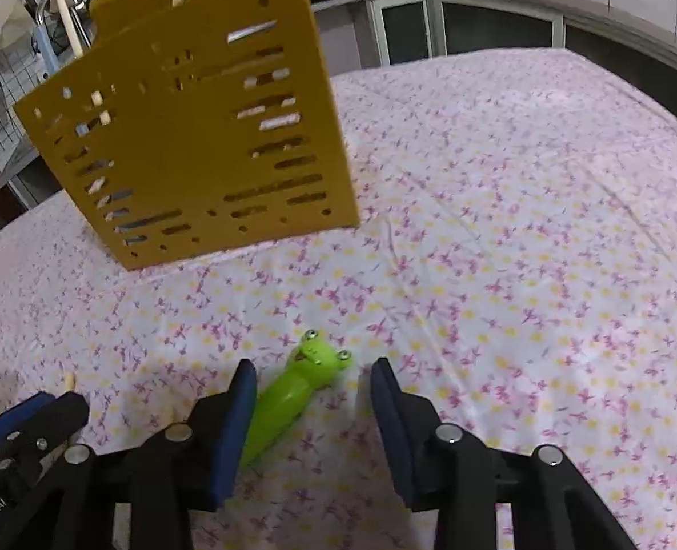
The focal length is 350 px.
1. Work out how far point (357, 261) is from the camera's viewpoint. I need it in centimetres. Leave out the unit.
16.5
2. Camera distance of point (262, 409), in centimetres? Leave out the unit.
11.6
3. what is distance of the green frog-headed utensil at pixel (294, 397) to the camera
I need it in centimetres. Leave out the unit.
11.9
4. How much is the distance from point (191, 195) to point (320, 293), in centimetres? Leave out the unit.
8.0
5. When you look at this photo, can you tell me which of the two, point (508, 498) or point (535, 256), is positioned farther away from the camera that took it?
point (535, 256)
6. Measure how far the green frog-headed utensil at pixel (294, 397) and point (262, 409) are from each other. I need it in centimetres. Leave out the unit.
1.2
